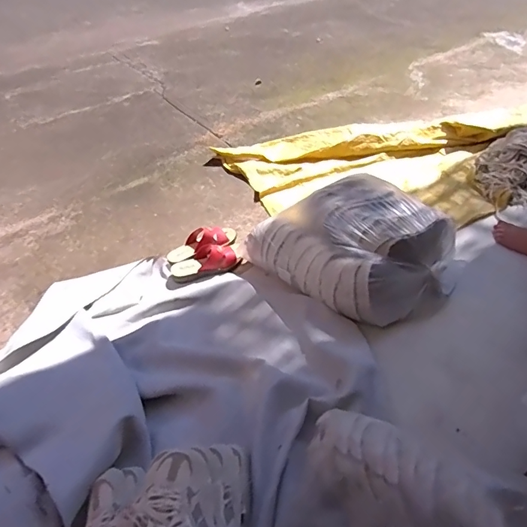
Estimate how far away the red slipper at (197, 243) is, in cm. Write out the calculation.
Opposite edges: (166, 257), (236, 232)
Actual size across the view ≈ 23.5 cm
Size in the image = √((236 − 166)² + (257 − 232)²) = 74 px
Focal length ≈ 430 px
Distance = focal length × actual size ÷ size in the image = 430 × 23.5 ÷ 74 = 136.6 cm
